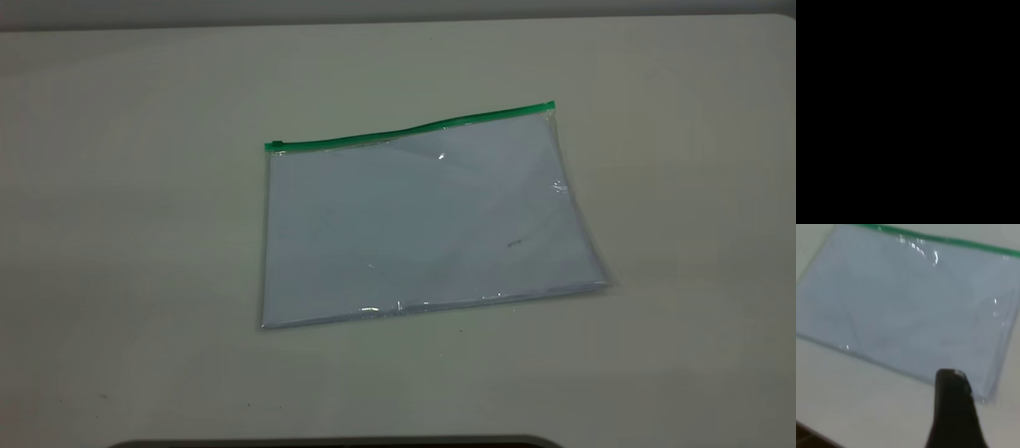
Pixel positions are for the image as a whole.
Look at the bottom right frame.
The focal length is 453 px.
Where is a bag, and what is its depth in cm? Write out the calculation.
Position in the image: (906, 303)
Edge pixels: (813, 257), (1012, 328)
Span in pixels = sqrt((1012 - 813)**2 + (328 - 257)**2) = 211 px
True span ~ 30.8 cm
Depth = focal length * true span / span in pixels = 453 * 30.8 / 211 = 66.1 cm
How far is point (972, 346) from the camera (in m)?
0.590
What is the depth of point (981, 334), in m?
0.599
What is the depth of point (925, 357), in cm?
58.6
